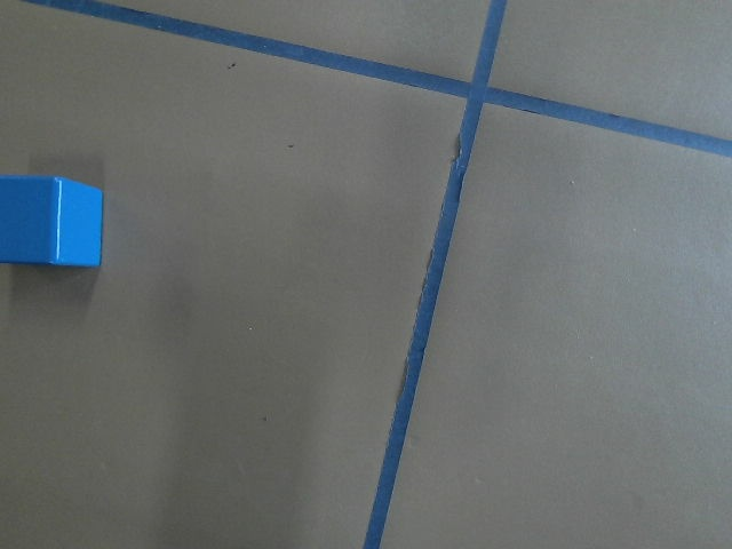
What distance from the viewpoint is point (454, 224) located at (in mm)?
341

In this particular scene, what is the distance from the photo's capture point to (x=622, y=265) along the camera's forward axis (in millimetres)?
339

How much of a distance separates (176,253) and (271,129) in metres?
0.10

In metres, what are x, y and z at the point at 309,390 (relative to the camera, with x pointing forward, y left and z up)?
(0.342, 0.038, -0.076)

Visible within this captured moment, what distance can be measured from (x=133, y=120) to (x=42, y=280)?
0.12m

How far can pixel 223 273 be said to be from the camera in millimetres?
344

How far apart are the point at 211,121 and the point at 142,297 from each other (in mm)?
123

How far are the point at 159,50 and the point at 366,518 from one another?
33.3 centimetres

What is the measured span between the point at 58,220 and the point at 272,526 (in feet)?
0.75

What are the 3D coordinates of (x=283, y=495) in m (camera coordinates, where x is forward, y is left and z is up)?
(0.342, 0.055, -0.144)

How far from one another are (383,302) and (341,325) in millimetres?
31

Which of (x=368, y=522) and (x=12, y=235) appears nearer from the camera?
(x=12, y=235)

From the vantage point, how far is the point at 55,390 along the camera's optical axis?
345 millimetres

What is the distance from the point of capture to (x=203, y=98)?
34.5 centimetres

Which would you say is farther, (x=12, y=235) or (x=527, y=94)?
(x=527, y=94)

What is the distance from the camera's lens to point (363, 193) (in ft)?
1.12

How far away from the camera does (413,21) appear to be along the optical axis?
1.124 feet

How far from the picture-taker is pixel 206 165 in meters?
0.34

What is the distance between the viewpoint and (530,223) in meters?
0.34

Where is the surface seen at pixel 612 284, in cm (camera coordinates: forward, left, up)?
(33.9, -15.7, -0.7)
